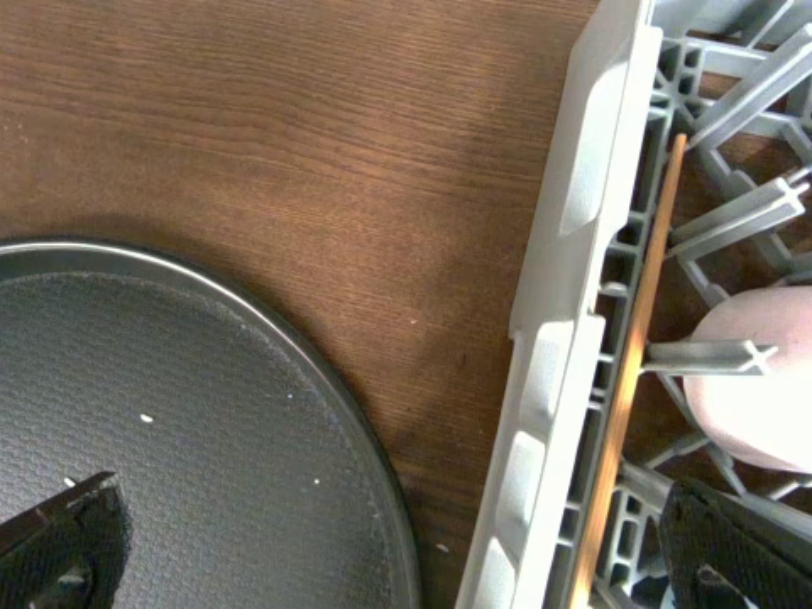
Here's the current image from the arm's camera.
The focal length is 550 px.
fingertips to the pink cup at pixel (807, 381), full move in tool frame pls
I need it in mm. Right 129 mm, down 20 mm, forward 71 mm.
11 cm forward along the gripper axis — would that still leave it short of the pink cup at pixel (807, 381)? No.
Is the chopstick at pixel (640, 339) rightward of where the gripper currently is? Yes.
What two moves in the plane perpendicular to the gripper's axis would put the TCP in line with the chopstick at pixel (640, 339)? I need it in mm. Right 110 mm, down 43 mm.
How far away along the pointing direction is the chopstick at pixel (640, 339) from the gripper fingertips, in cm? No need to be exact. 14 cm.
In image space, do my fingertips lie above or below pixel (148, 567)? Above.
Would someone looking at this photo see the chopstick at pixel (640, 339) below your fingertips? No.
